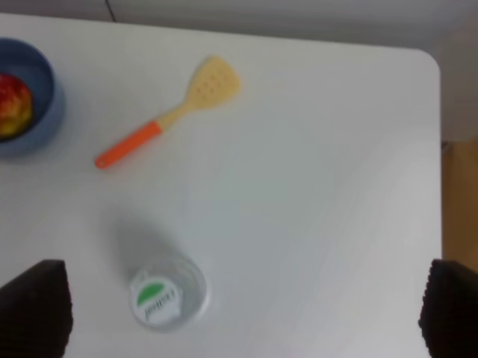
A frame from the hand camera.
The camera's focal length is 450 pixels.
Measured along the approach axis, the fingertips are short of the ball by 0.349 meters.
To reach the ball, the hand has to go left.
